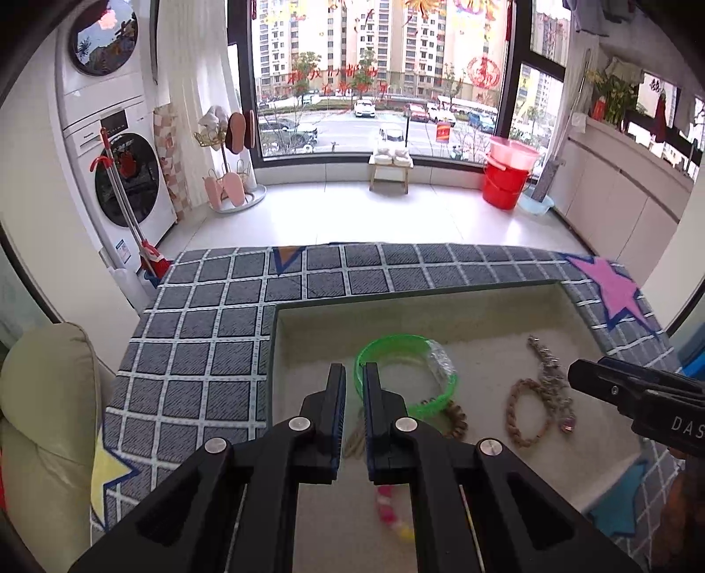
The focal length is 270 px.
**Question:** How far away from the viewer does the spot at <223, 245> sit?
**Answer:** 124.1 cm

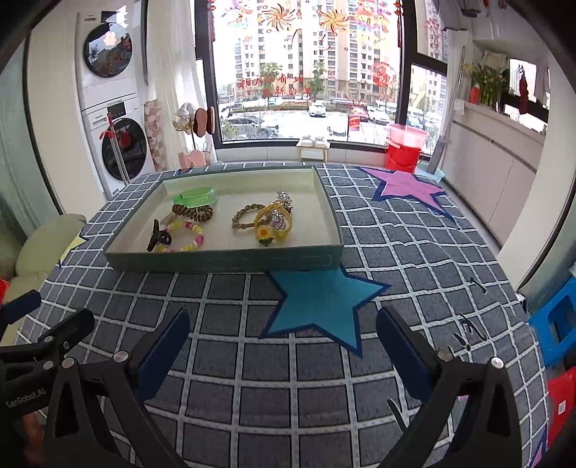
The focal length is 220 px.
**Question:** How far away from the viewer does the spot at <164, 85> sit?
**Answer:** 133.9 cm

